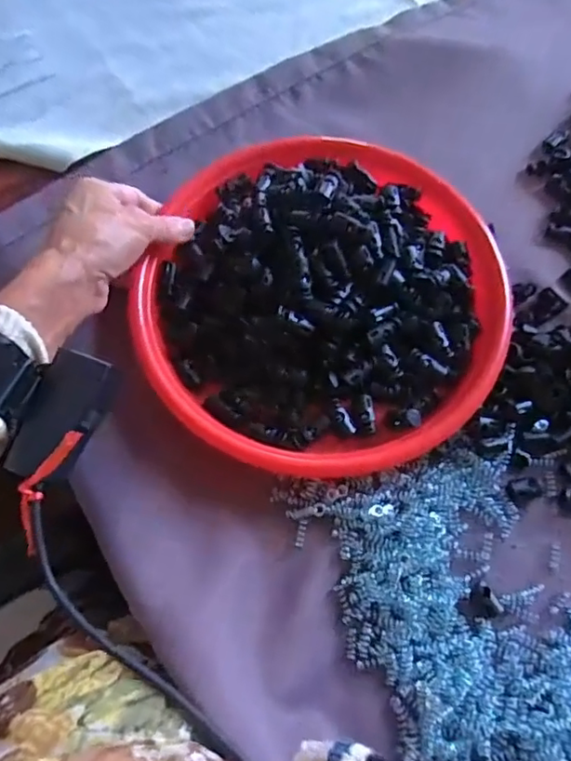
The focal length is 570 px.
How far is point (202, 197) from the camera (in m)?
0.37
